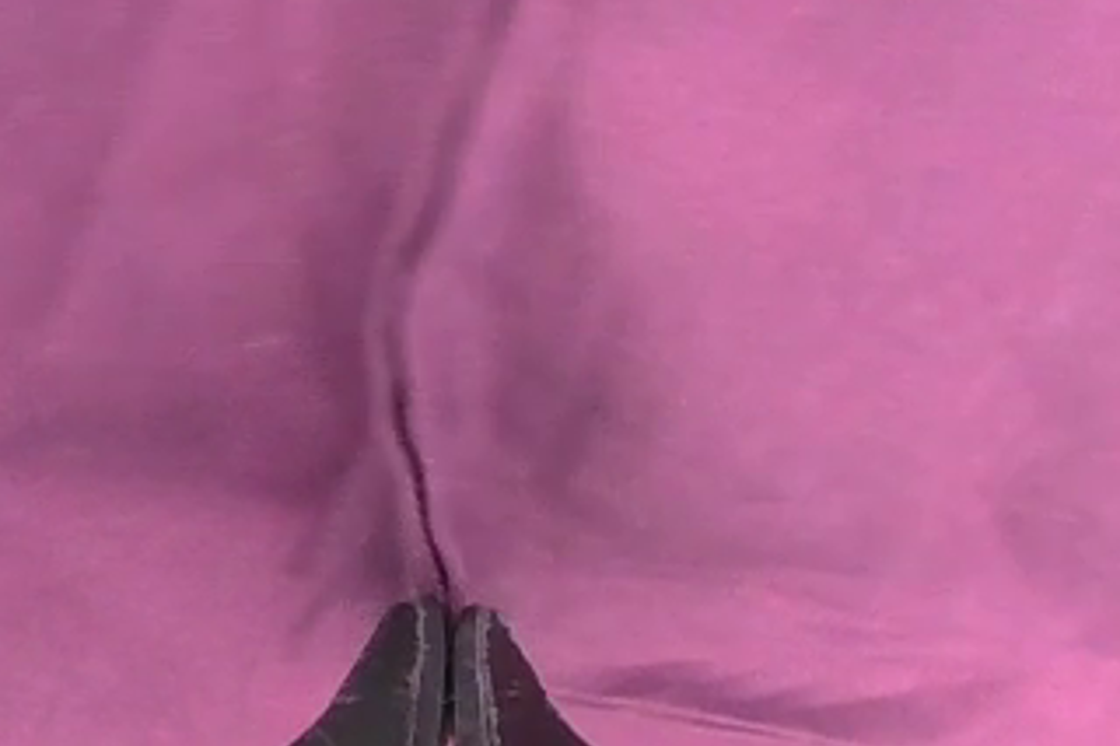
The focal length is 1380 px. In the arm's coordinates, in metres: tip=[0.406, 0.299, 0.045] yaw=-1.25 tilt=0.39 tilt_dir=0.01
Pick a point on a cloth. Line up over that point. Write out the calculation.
Cloth: at (57, 155)
Going straight down, the gripper lands at: (433, 552)
Gap right in the picture ≈ -0.038 m
Gap up in the picture ≈ 0.048 m
Picture right, in the arm's axes = (cos(yaw), sin(yaw)) = (cos(-1.25), sin(-1.25)) = (0.315, -0.949)
Picture up, in the arm's axes = (-sin(yaw), cos(yaw)) = (0.949, 0.315)
Move = gap right × picture right + gap up × picture up = -0.038 × (0.315, -0.949) + 0.048 × (0.949, 0.315) = (0.034, 0.051) m
New position = tip + move = (0.406, 0.299) + (0.034, 0.051) = (0.440, 0.350) m
Length of the move = √(0.034² + 0.051²) = 0.061 m
Lined up already (within 0.02 m)? 0.061 ≥ 0.02, so no
